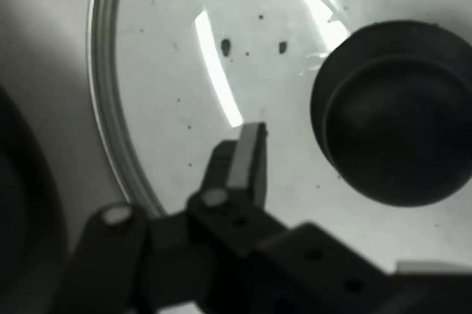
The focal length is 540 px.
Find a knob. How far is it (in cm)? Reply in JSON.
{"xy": [407, 118], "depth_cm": 15.8}
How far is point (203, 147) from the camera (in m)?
0.232
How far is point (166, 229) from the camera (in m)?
0.112
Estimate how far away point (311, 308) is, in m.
0.084
